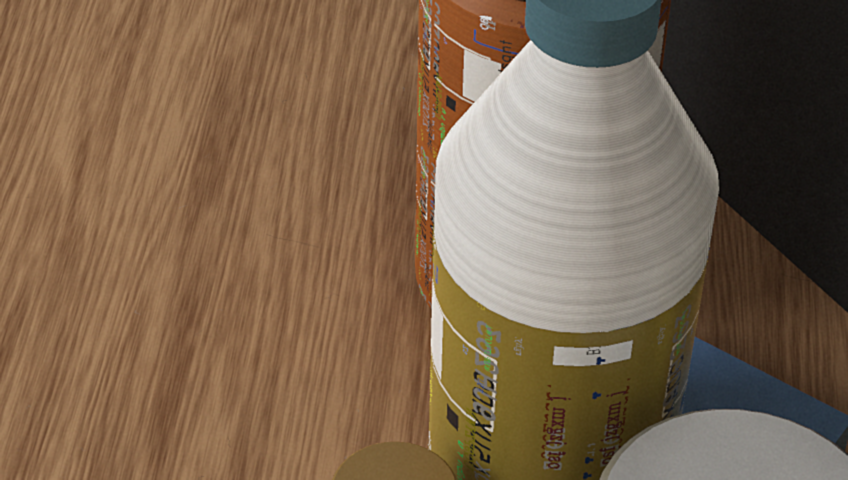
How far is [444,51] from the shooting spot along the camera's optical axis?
540mm

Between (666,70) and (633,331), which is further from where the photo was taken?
(666,70)

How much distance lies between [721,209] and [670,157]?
8.46 inches

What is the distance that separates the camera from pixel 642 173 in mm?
445

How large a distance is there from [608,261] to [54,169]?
0.920 ft

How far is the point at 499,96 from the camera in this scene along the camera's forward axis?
0.45 meters

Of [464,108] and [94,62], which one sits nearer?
[464,108]

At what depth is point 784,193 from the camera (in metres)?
0.63

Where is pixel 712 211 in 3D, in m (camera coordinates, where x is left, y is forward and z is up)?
(-0.069, 0.464, 0.007)

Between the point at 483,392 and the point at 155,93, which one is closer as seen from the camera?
the point at 483,392

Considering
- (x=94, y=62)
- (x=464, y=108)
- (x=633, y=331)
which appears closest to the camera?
(x=633, y=331)

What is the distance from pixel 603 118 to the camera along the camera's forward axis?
0.44 m

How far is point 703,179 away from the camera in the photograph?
1.515 ft

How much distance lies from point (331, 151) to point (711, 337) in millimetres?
150

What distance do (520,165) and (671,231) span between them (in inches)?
1.53

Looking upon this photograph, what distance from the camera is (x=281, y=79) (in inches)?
27.76

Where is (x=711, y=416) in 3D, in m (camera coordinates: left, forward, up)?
(-0.069, 0.469, -0.043)

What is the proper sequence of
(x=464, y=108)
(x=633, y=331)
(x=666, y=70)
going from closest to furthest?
(x=633, y=331) < (x=464, y=108) < (x=666, y=70)

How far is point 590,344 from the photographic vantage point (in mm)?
466

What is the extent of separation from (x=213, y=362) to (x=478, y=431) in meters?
0.13

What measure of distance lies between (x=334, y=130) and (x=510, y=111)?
24.4cm

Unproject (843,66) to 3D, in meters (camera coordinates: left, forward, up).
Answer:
(-0.125, 0.579, 0.052)

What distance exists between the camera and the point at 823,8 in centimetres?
57.7
